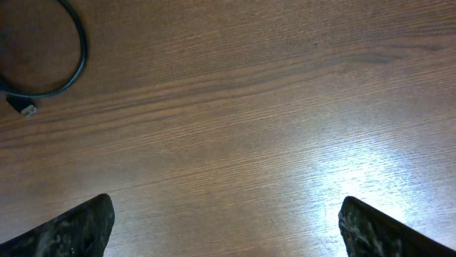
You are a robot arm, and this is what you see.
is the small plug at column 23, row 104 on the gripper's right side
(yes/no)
No
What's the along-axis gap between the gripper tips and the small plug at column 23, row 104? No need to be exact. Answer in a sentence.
In the pointing direction, the distance still to close between the jaws and the small plug at column 23, row 104 is 6 inches.
